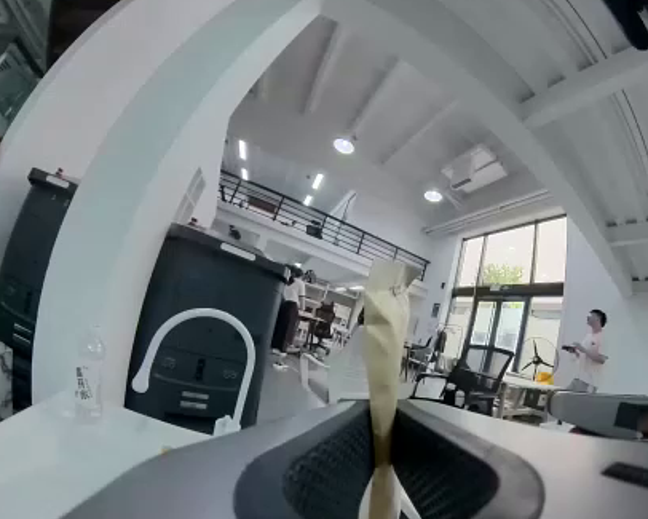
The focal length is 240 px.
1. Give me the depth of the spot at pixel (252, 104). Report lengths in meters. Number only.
5.79
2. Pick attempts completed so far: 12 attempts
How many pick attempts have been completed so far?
12 pick attempts have been completed so far.
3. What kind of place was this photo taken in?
A bright, high-ceilinged office or workshop
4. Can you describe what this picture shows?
A wide-angle view from a gripper shows a white room with large dark cabinets or machines, a white curved lamp-like object, mesh chairs, tall windows, an upper level with a railing, and people in the background.
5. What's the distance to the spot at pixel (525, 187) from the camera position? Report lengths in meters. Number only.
4.14
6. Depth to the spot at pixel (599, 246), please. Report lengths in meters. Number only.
1.55
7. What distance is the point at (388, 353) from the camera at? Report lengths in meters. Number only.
0.08
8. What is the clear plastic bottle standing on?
The clear plastic bottle is standing on a white table.
